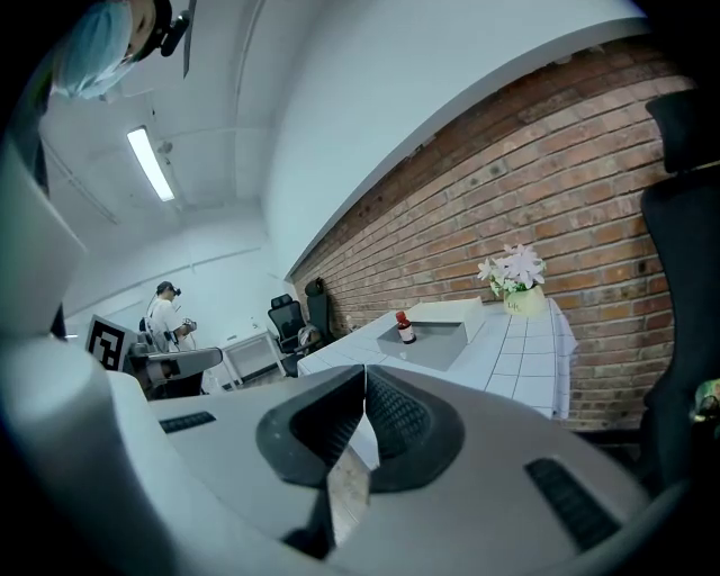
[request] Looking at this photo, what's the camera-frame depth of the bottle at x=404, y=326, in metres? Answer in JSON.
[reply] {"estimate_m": 0.515}
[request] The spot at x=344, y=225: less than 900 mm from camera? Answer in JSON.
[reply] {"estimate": false}
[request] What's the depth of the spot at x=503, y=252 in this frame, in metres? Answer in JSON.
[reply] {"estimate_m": 0.484}
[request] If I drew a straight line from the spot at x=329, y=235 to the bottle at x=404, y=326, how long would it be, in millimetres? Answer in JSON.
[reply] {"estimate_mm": 1104}
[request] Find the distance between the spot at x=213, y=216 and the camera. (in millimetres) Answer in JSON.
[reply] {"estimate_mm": 2429}
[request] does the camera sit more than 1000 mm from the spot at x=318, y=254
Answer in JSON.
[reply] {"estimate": true}
